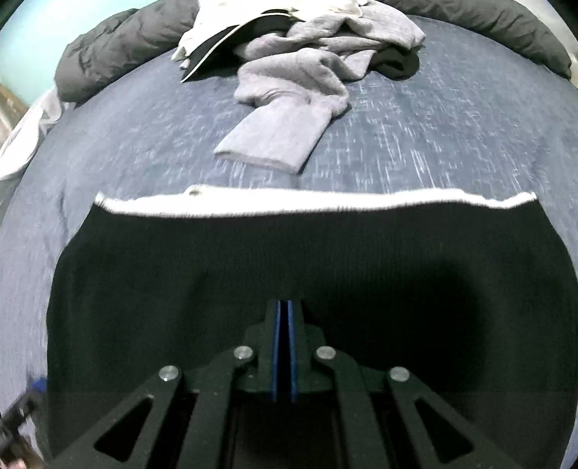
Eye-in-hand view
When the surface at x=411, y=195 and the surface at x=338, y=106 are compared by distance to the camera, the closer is the surface at x=411, y=195.
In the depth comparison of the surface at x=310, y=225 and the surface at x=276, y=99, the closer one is the surface at x=310, y=225.
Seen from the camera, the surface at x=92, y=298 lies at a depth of 12 centimeters.
